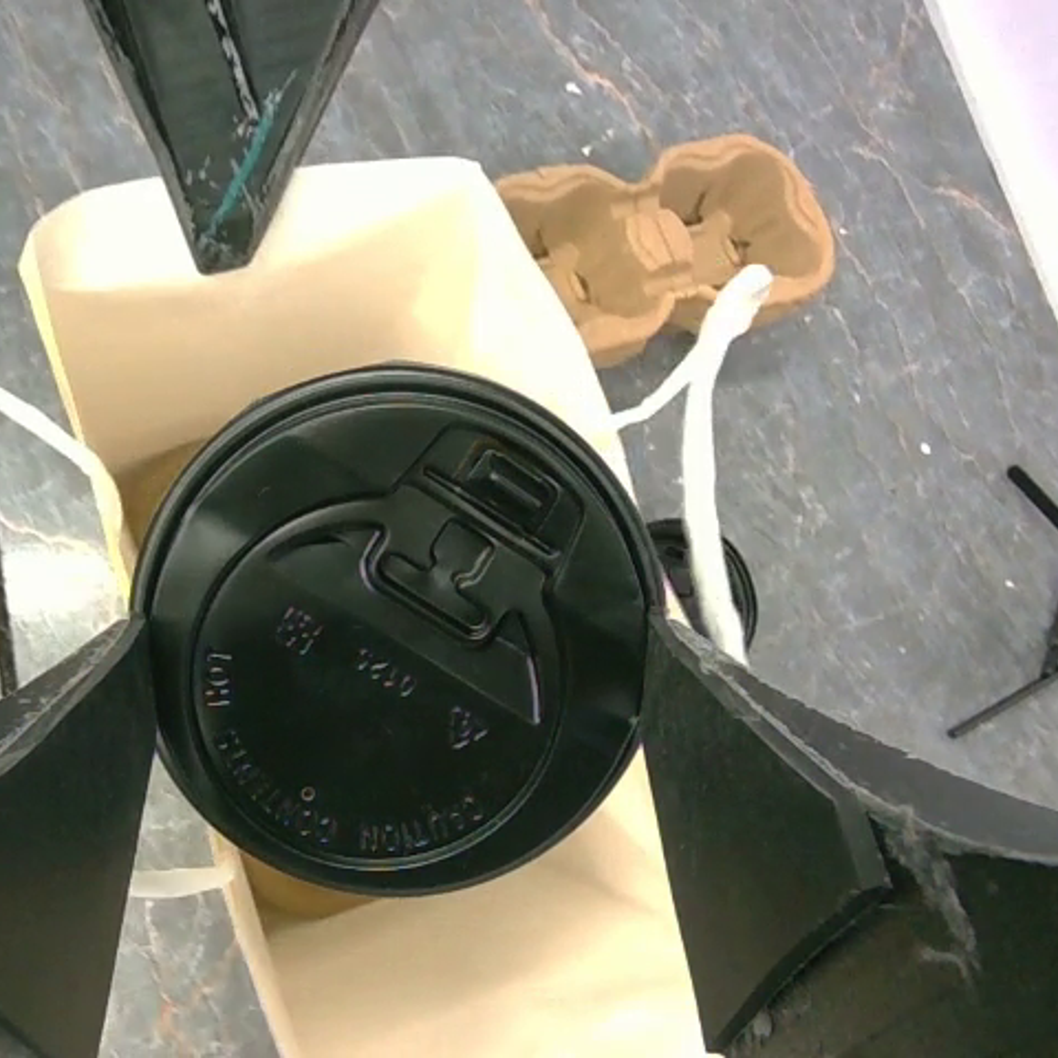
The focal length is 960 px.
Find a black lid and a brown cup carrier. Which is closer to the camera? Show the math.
Black lid: pixel (397, 607), depth: about 14.9 cm
Brown cup carrier: pixel (673, 232), depth: about 51.5 cm
Comparison: 14.9 < 51.5
Closer: black lid
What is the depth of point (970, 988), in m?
0.061
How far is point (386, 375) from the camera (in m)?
0.146
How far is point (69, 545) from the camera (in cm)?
46.9
